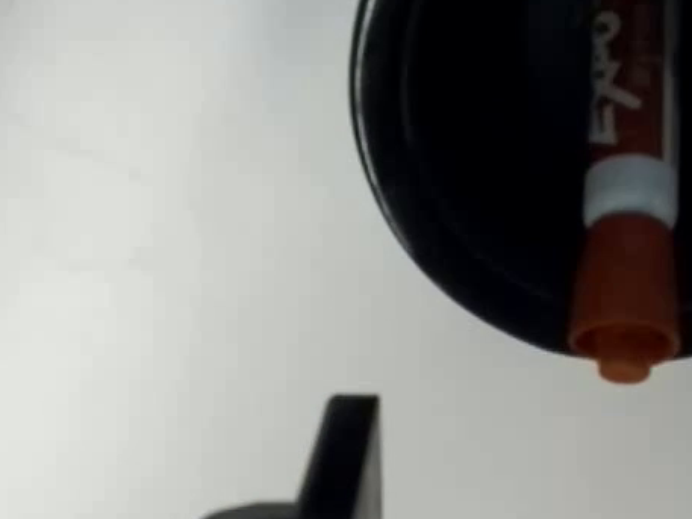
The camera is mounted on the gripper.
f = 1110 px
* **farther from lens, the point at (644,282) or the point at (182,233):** point at (182,233)
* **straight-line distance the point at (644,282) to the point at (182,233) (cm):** 14.9
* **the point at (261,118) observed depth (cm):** 28.8
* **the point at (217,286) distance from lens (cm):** 30.4
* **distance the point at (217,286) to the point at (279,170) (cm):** 3.7
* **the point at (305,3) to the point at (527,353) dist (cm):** 10.9
